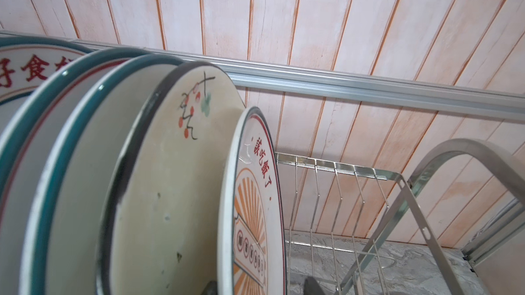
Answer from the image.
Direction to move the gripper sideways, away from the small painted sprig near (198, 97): right.
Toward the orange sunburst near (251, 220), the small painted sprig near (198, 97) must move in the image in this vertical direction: down.
